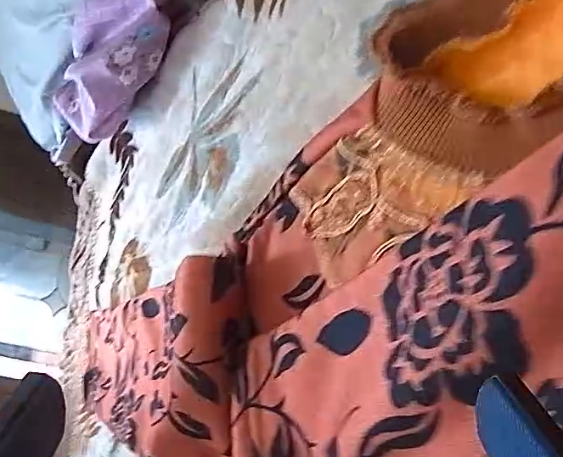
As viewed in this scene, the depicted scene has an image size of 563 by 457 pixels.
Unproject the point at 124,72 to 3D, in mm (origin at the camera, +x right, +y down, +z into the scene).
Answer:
(-151, -150, 470)

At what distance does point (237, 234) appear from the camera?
310 mm

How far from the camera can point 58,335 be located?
105.0 cm

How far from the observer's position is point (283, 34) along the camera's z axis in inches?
14.07

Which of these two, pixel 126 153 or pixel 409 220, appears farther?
pixel 126 153

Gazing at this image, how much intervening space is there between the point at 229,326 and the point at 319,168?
9.3 centimetres

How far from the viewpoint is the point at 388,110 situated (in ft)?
0.73

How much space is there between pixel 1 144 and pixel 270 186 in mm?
958

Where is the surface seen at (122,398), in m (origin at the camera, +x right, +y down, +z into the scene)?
(-0.144, 0.156, 0.444)

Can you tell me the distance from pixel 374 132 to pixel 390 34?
0.149ft

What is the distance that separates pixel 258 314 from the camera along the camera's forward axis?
26.7cm

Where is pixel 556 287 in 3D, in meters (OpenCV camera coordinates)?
(0.081, 0.018, 0.137)

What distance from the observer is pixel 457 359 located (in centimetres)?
16.0

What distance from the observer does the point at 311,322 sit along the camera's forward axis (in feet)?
0.74

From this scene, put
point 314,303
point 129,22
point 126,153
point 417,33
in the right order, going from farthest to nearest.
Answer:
1. point 126,153
2. point 129,22
3. point 314,303
4. point 417,33

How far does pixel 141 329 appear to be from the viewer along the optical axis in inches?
17.04

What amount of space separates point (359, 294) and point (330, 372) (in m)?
0.03

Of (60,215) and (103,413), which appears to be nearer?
(103,413)

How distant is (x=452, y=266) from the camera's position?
170 mm

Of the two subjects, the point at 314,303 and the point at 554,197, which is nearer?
the point at 554,197

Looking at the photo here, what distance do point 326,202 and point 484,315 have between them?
4.34 inches

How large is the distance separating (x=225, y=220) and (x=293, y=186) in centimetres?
9.5

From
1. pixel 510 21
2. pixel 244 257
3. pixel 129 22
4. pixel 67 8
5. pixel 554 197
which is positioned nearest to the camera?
pixel 554 197
